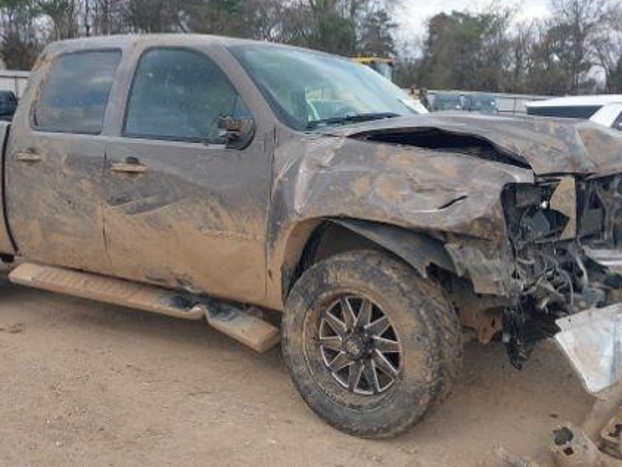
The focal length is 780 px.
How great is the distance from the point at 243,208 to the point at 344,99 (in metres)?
0.97

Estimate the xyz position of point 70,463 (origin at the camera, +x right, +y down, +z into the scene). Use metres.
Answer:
(-1.07, 1.02, 3.40)

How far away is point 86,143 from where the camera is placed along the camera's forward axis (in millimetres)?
4694

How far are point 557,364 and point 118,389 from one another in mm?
2647

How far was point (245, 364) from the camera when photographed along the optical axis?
15.4 feet

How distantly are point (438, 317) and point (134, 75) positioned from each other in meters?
2.39

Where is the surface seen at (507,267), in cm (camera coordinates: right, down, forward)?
(84, 15, 333)

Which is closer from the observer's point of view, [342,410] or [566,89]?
[342,410]

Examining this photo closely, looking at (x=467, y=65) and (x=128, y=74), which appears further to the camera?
(x=467, y=65)

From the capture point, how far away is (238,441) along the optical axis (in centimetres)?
366

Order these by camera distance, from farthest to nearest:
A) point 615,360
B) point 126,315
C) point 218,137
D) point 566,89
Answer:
1. point 566,89
2. point 126,315
3. point 218,137
4. point 615,360

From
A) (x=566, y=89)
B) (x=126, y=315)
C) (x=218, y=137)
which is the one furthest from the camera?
(x=566, y=89)

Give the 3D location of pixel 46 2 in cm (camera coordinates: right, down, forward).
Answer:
(-1715, -1498, 5068)

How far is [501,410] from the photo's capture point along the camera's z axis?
4.12 meters

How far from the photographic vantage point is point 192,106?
173 inches

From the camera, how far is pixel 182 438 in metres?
3.68

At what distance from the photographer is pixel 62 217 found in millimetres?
4843

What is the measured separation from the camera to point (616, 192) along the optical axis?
4446 millimetres

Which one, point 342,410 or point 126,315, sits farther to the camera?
point 126,315

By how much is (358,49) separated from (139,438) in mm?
54220

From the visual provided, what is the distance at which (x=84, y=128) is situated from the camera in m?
4.79

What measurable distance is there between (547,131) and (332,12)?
54.5 m

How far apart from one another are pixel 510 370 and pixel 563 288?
1.09 meters
